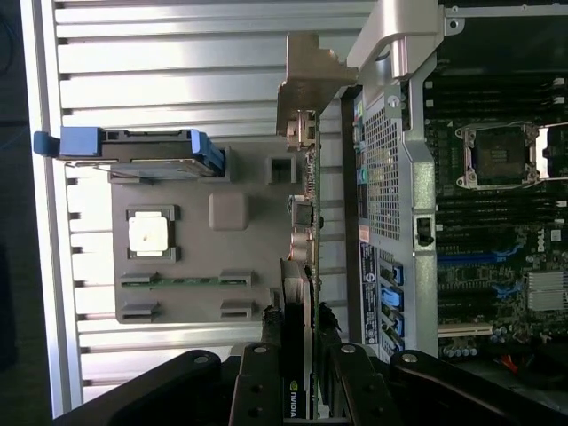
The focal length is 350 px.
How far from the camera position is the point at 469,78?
0.391m

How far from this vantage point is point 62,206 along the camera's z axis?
40.5 centimetres

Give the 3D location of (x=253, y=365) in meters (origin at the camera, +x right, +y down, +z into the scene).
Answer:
(-0.008, 0.041, 0.096)

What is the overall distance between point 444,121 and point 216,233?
29.0cm

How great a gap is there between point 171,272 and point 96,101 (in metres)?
0.217

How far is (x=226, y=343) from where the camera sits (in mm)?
420

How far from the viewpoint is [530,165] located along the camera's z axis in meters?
0.396

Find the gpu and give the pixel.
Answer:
(311,205)

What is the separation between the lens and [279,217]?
0.409m

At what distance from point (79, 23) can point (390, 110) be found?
37.6 centimetres

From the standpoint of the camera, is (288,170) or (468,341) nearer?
(288,170)

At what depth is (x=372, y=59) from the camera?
0.281m

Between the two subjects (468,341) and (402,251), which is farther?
(468,341)

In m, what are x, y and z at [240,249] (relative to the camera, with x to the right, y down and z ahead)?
(-0.050, 0.038, 0.408)

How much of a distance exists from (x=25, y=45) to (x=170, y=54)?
0.168 m

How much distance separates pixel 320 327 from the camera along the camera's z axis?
0.453 feet

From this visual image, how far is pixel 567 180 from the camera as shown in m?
0.402

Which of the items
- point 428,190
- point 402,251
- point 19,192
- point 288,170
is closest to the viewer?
point 428,190
